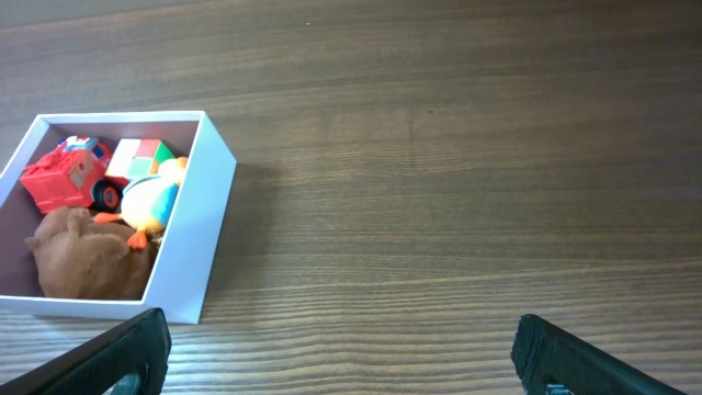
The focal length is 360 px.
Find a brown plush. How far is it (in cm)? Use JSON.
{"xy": [91, 268], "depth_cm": 30.1}
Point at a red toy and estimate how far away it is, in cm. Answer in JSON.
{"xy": [64, 181], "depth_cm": 33.8}
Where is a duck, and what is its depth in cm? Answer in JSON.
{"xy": [149, 192], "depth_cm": 34.1}
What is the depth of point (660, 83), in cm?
43.4
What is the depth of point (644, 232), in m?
0.347
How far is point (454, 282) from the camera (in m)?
0.341
